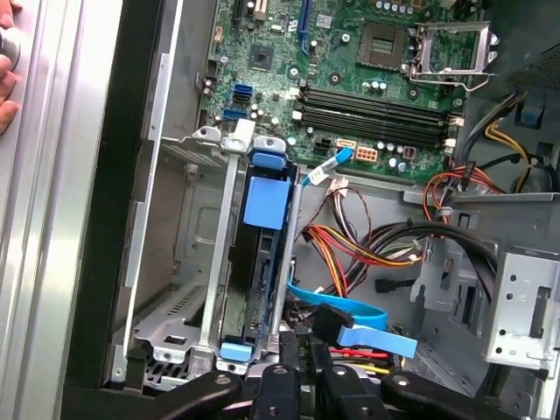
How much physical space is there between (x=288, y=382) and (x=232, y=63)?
0.972ft

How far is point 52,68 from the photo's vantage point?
13.47 inches

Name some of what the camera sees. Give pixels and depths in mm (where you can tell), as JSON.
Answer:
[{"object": "disk", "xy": [257, 282], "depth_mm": 195}, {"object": "blue flat cable", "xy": [364, 332]}]

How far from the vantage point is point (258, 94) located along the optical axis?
323 mm

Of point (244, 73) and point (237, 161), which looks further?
point (244, 73)

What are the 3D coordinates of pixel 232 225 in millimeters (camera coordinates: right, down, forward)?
(-26, 5, 195)

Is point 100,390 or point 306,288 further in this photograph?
point 306,288

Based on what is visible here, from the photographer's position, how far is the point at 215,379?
0.107 metres

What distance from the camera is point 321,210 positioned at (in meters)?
0.337

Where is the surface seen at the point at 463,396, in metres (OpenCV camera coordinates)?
(0.053, 0.052, 0.099)

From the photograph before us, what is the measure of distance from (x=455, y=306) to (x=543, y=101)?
0.212 meters

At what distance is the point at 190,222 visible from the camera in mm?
344

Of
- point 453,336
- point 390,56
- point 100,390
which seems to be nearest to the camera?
point 100,390

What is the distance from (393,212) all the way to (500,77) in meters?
0.145

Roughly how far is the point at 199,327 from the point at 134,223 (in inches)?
3.56

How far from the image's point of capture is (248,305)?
0.195 m

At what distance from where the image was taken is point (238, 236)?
0.193m

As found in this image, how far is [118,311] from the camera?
17.9cm
